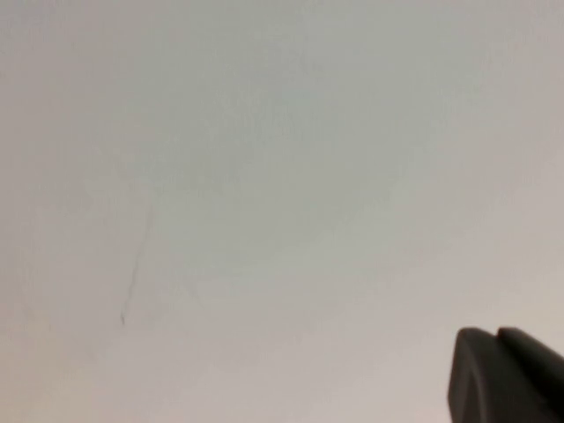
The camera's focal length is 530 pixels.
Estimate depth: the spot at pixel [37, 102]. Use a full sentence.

The distance from the camera to the spot at pixel [37, 102] is 479 millimetres.

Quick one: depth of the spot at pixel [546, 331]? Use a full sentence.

From the lens, the spot at pixel [546, 331] is about 439 millimetres away.

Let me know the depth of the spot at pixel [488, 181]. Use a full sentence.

From the lens, the spot at pixel [488, 181] is about 421 millimetres away.

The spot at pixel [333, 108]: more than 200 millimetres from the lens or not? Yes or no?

Yes

